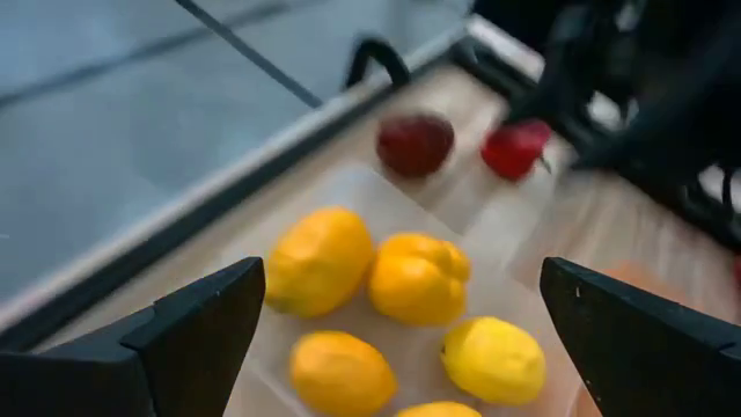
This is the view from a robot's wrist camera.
<question>how far do I still have to push forward to be even with the maroon apple @ (415,134)
Use a full sentence.</question>
<answer>The forward distance from the fingertips along the gripper's pointing direction to the maroon apple @ (415,134) is 305 millimetres.</answer>
<question>How far to the side of the end effector does the red pepper @ (513,146) lie? Use a full sentence.</question>
<answer>The side-to-side move that centers the gripper on the red pepper @ (513,146) is 157 millimetres to the right.</answer>
<question>Guess how far the yellow lemon @ (343,380) is from the lens. Use a full sentence.</question>
<answer>The yellow lemon @ (343,380) sits 246 millimetres from the camera.</answer>
<question>What's the vertical misalignment between the gripper heading and the yellow lemon @ (343,380), seen in the wrist cam? Use a full sentence.</question>
<answer>According to the wrist camera, the yellow lemon @ (343,380) sits relative to the claw's center line at 133 millimetres down.</answer>
<question>Must the end effector translate rightward to align with the yellow lemon @ (343,380)?</question>
<answer>no</answer>
<question>how far forward along the gripper's axis is the red pepper @ (513,146) relative to the finger tips
Use a full sentence.</question>
<answer>The red pepper @ (513,146) lies ahead of the gripper tips, along the gripper axis, by 351 millimetres.</answer>
